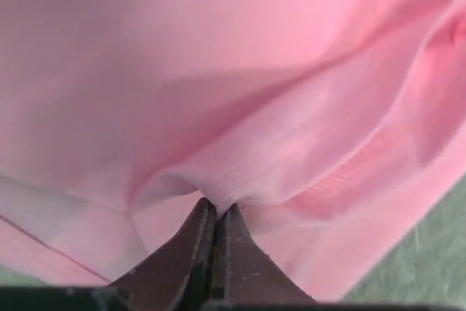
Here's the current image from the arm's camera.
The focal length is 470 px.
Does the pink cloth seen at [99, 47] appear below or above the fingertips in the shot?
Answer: above
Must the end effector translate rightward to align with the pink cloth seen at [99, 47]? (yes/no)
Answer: no
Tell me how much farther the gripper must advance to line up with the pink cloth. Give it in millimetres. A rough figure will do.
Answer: 43 mm
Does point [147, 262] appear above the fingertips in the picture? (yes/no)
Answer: no
